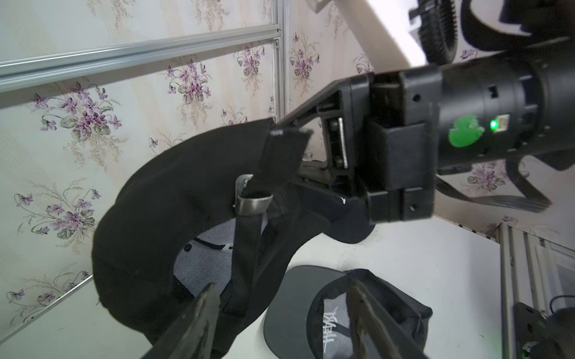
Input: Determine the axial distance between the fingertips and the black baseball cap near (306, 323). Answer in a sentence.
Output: To be level with the black baseball cap near (306, 323), the gripper must still advance 15.3cm.
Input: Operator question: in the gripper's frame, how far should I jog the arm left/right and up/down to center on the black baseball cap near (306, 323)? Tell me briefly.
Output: Go 4.1cm to the right and 30.2cm down.
